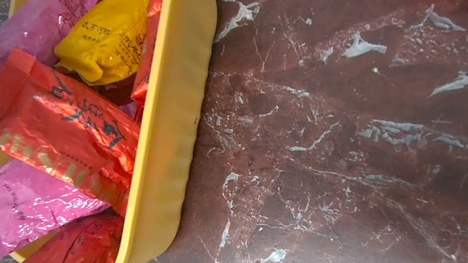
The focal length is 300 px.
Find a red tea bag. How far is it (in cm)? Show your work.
Position in the image: (43, 118)
Edge pixels: (44, 170), (87, 87)
Span in pixels = √((87 − 44)² + (170 − 87)²) = 93 px
Real span ≈ 5.3 cm
Depth = focal length × real span ÷ span in pixels = 300 × 5.3 ÷ 93 = 17.1 cm
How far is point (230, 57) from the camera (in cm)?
22.7
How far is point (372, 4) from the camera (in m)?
0.186
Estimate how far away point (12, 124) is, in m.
0.170
